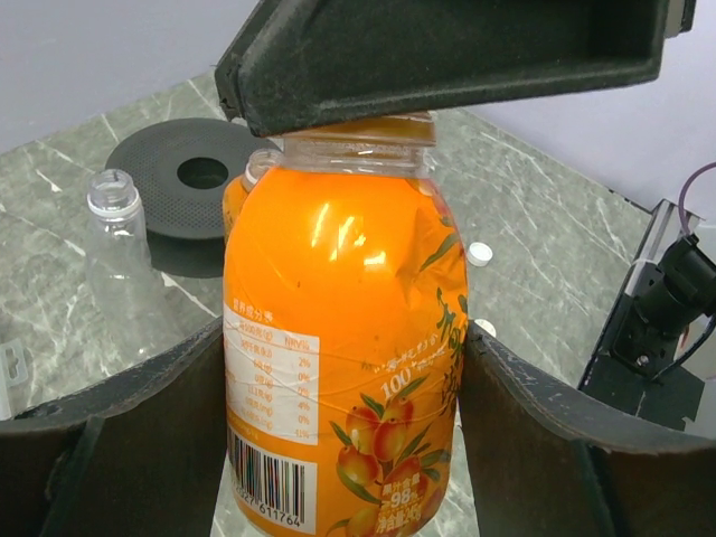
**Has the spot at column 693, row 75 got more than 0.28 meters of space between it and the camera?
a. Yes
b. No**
a

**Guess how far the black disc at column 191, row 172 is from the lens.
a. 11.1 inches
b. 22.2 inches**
b

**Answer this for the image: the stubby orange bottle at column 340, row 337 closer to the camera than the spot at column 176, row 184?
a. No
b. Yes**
b

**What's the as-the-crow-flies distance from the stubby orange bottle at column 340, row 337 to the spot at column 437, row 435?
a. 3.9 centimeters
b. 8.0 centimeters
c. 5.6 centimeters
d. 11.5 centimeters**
a

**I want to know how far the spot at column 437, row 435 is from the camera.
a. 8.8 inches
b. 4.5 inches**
b

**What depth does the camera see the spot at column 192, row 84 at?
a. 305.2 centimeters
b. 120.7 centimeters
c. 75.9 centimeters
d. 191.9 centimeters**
c

